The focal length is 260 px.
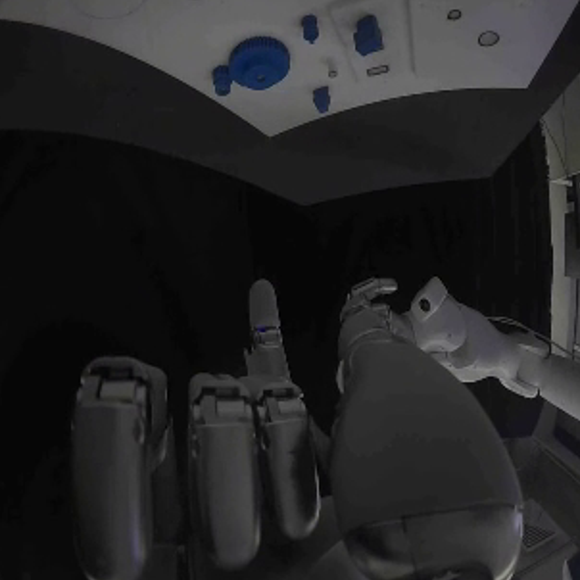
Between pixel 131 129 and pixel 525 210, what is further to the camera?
pixel 525 210

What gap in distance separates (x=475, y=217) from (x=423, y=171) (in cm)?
85.1

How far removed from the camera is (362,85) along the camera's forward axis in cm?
28.5

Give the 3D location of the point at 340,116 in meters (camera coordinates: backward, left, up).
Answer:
(-0.365, -0.071, 0.215)

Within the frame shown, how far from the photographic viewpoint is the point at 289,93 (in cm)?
30.2

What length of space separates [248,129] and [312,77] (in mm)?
136

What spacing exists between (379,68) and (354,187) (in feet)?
1.567

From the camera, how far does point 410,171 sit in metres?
0.605

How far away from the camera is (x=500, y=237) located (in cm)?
111.6

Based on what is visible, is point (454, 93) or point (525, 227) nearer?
point (454, 93)

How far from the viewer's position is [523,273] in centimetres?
103.0

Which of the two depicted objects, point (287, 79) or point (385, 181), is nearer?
point (287, 79)

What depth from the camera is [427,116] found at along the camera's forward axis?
34.7 centimetres

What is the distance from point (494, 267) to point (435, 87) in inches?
50.05

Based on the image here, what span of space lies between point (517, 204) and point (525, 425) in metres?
1.019

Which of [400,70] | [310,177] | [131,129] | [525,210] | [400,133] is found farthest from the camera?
[525,210]

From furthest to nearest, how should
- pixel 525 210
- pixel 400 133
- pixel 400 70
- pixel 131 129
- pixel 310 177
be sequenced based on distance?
1. pixel 525 210
2. pixel 310 177
3. pixel 400 133
4. pixel 131 129
5. pixel 400 70

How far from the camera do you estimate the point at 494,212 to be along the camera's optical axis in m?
1.121

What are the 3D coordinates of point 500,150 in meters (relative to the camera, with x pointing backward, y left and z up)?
(-0.416, -0.430, 0.263)

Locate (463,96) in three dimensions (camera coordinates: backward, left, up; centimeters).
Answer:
(-28.2, -23.0, 23.1)

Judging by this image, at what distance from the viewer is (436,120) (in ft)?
1.167

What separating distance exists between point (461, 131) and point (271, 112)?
330 millimetres

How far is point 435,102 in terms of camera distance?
1.017ft
